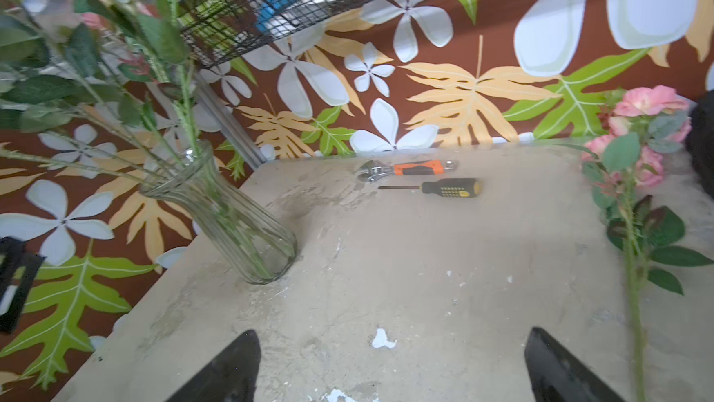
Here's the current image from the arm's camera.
### Teleop question: on the wrist feed, do I drive up or down to aim at the pink flower at 643,100?
up

### The screwdriver at 450,187 or the vase at 257,243: which one is nearer the fingertips?
screwdriver

### how much left or right till im lined up with the pink flower at 643,100
[cm] Digits only. Use signs: + is right.
28.6

### How far in front of the end effector tip, along its axis, is the pink flower at 643,100, in cm? Digits only.
26.1

